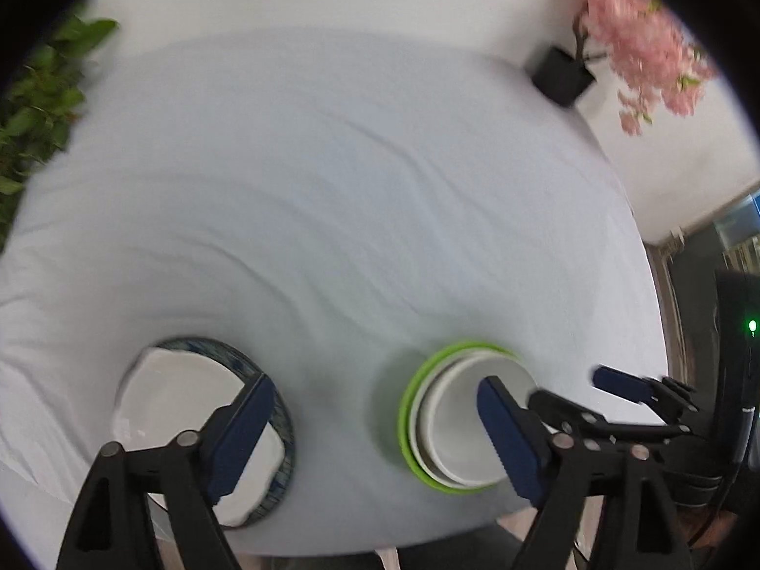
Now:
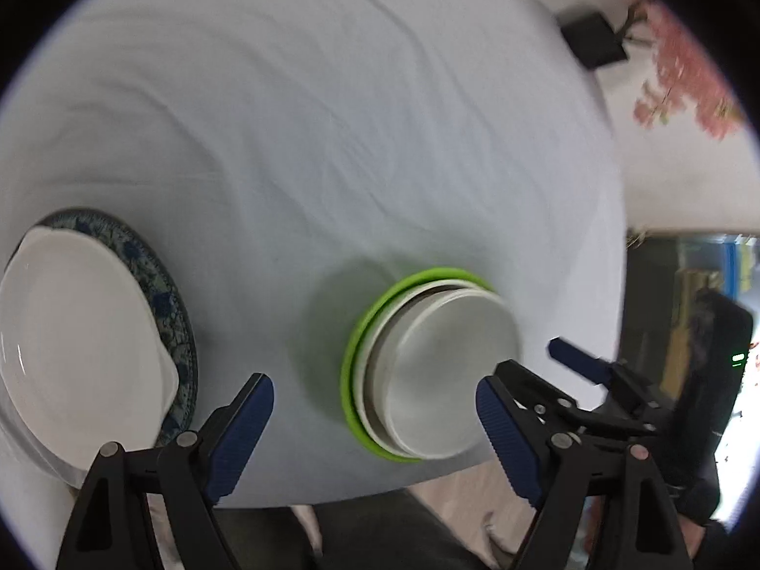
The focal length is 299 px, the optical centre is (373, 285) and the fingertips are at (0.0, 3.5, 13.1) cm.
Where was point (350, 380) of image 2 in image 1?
[406, 434]
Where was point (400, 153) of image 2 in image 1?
[420, 263]
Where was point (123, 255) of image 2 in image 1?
[231, 367]
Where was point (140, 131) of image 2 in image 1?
[223, 278]
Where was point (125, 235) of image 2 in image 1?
[231, 354]
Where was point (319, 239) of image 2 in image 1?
[372, 341]
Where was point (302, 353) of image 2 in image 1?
[374, 425]
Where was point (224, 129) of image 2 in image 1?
[286, 271]
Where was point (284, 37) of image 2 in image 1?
[310, 188]
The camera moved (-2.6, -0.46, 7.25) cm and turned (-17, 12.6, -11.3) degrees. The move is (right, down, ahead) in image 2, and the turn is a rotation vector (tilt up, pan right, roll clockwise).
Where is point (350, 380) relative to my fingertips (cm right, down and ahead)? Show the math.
Match in image 1: (406, 434)
Lens distortion: too large to triangulate
Depth ~ 18.9 cm
Right of the camera ~ -1.6 cm
Down from the camera ~ 6.2 cm
From the fingertips = (right, down, depth) - fingertips = (-1.6, 6.2, 18.9) - (0.0, 3.5, 13.1) = (-1.6, 2.7, 5.8) cm
If I closed now, would that point be between the fingertips? no
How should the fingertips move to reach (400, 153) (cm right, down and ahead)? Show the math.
Match in image 1: (420, 263)
Lens distortion: small
With the camera's turn undone = (420, 263) rotated by (17, -12.6, 11.3) degrees = (367, 174)
Disparity in x = 367 - 400 = -33 px
Pixels from centre = 367 - 373 = -6 px
Depth = (focal length * move right - pixels from centre * move ahead) / disparity = (299 * (-2.6) - (-6) * 7.25) / (-33) = (-777.4 - (-43.5)) / (-33) = -733.9 / (-33) = 22.2 cm
Right of the camera ~ 2.1 cm
Down from the camera ~ -10.6 cm
From the fingertips = (right, down, depth) - fingertips = (2.1, -10.6, 22.2) - (0.0, 3.5, 13.1) = (2.1, -14.1, 9.1) cm
If I closed now, would that point be between the fingertips? no
